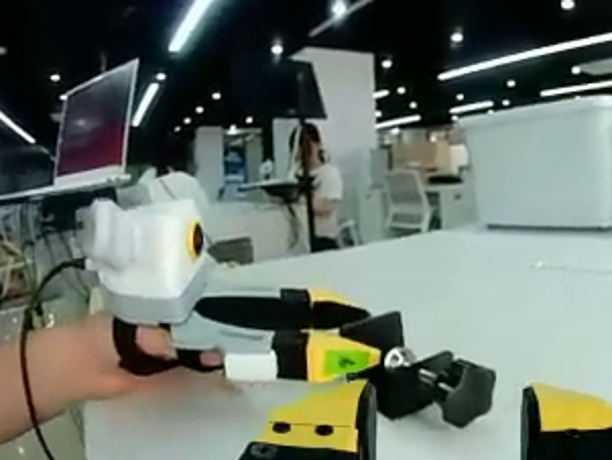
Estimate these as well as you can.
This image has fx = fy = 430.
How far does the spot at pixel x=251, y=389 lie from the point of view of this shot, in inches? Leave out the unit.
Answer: 12.3
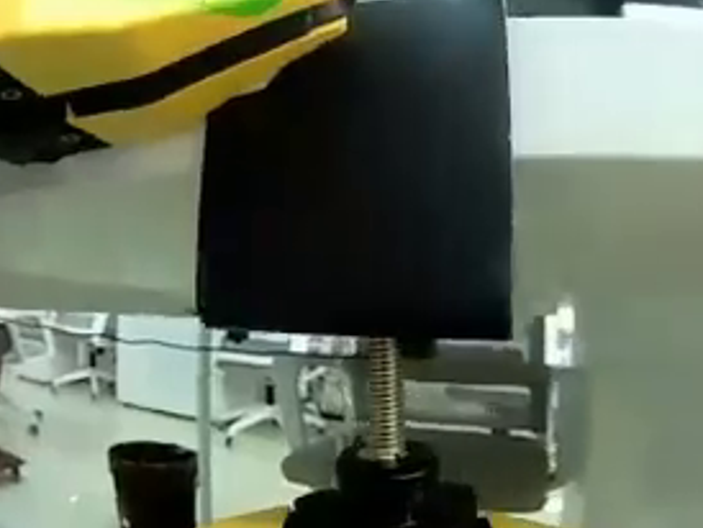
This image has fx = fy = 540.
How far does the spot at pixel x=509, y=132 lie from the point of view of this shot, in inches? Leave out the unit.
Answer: 2.8
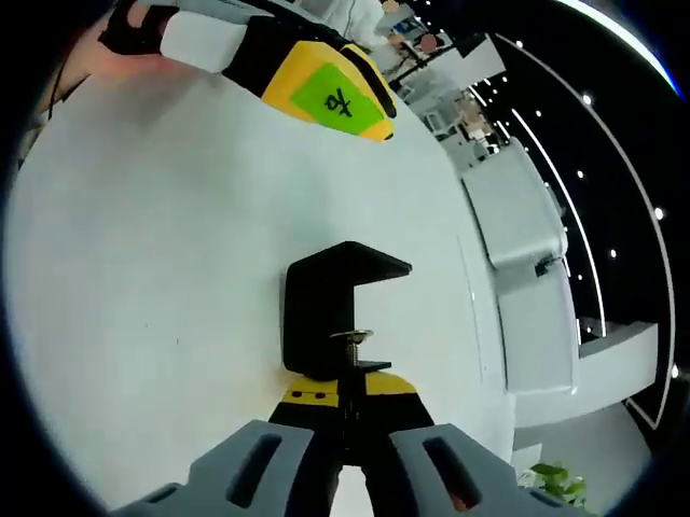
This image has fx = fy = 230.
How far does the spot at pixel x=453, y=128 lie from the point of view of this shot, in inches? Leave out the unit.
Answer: 98.8
